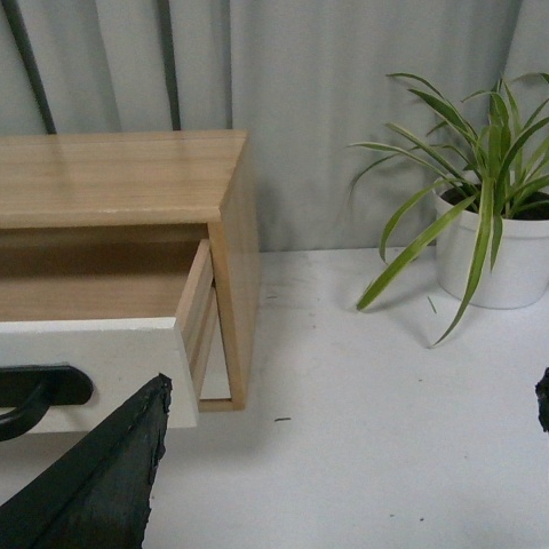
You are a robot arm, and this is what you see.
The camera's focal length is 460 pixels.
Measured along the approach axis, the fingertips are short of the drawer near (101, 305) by 234mm.
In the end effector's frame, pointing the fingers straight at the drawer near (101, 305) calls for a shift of 170mm to the left and 135mm down.
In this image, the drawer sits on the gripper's left.
